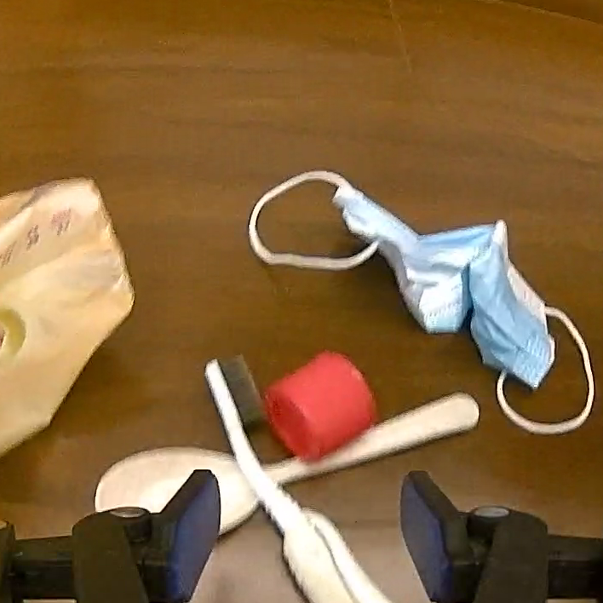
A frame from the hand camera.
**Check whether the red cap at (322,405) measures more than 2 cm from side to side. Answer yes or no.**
yes

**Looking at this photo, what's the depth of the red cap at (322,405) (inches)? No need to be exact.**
The depth of the red cap at (322,405) is 9 in.

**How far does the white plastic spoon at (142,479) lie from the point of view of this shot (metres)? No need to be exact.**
From the viewpoint of this photo, the white plastic spoon at (142,479) is 0.22 m away.

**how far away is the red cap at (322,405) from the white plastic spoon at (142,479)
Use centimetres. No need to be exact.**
Between the white plastic spoon at (142,479) and the red cap at (322,405), the distance is 7 cm.

